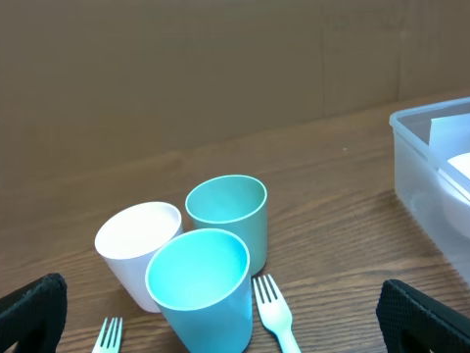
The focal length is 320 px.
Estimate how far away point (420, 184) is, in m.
0.306
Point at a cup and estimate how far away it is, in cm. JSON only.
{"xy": [136, 231], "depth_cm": 30.2}
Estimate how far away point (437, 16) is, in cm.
54.4
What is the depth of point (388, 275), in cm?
28.5
